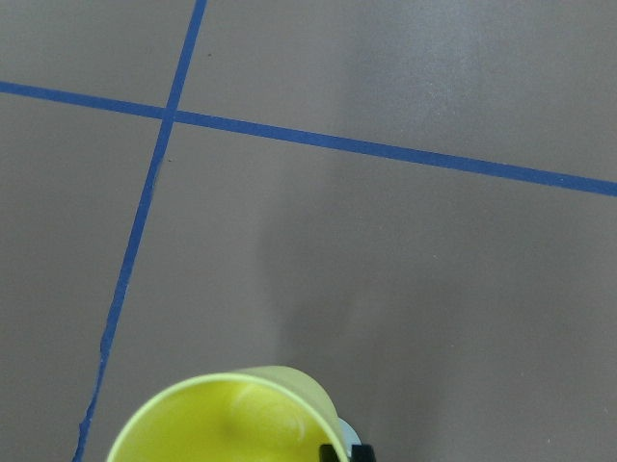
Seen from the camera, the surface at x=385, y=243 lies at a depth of 33.5 cm.
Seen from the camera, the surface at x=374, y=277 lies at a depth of 33.3 cm.
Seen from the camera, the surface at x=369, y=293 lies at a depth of 33.2 cm.
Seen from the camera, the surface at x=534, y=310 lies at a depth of 31.4 cm.
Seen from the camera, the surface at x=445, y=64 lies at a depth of 34.6 cm.
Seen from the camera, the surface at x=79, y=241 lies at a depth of 37.0 cm.
